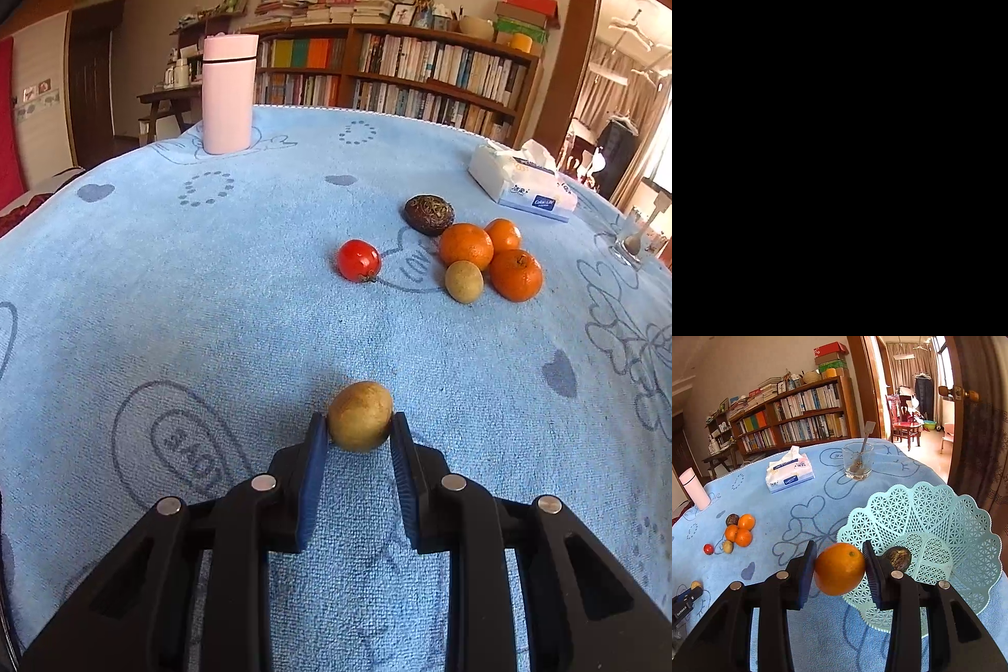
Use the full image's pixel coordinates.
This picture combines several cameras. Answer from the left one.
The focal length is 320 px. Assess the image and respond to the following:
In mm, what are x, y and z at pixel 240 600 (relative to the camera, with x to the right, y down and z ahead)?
(-18, 47, 40)

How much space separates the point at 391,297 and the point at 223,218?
0.450ft

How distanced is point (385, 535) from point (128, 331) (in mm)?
159

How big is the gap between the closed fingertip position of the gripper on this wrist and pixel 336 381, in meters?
0.026

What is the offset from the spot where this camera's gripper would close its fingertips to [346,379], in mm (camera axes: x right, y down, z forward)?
(-4, -16, 20)

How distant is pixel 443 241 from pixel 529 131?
134.7cm

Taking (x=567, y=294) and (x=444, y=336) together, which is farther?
(x=567, y=294)

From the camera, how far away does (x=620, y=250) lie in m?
0.293

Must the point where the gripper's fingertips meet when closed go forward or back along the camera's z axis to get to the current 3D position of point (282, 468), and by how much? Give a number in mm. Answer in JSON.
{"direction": "back", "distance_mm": 44}

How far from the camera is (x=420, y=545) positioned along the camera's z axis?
62 millimetres

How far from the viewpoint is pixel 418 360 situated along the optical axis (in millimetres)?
160

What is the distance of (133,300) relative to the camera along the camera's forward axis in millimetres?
159

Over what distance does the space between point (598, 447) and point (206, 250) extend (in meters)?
0.275

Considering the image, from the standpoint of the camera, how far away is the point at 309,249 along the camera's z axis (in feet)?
0.685

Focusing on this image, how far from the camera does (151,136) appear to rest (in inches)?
81.34

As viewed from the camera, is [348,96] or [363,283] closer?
[363,283]

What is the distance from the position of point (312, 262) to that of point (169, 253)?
98 millimetres

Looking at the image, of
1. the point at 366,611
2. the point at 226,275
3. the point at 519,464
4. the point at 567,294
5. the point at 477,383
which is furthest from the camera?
the point at 567,294

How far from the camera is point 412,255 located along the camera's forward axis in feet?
0.715

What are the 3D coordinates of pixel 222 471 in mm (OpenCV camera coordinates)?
(-46, 54, 114)

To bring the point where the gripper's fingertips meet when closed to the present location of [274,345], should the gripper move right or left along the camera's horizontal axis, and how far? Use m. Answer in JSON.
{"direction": "left", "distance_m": 0.040}

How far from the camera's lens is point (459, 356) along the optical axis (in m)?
0.165

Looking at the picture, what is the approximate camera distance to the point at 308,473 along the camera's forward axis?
8.2 centimetres

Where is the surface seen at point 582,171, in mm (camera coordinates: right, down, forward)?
(2268, -1572, 2016)

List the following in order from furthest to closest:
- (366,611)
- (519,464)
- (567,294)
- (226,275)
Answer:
(567,294), (226,275), (519,464), (366,611)

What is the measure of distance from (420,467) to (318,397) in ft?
0.226
